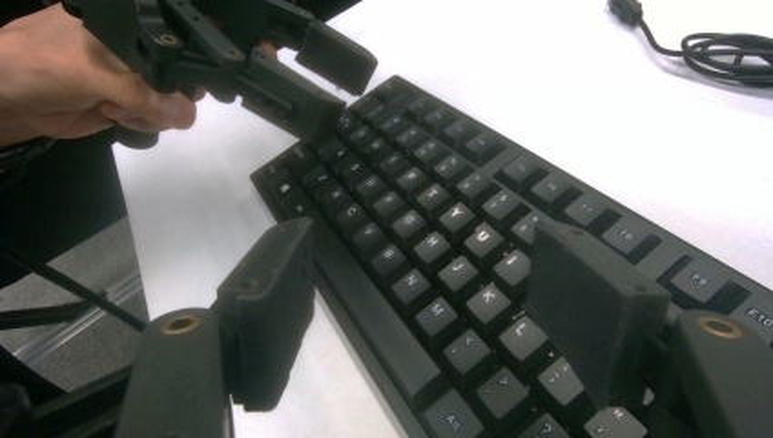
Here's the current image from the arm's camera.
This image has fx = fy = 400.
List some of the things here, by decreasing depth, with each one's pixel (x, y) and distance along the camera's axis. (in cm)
1. coiled black cable: [746, 59]; 22.5 cm
2. black computer keyboard: [425, 216]; 19.9 cm

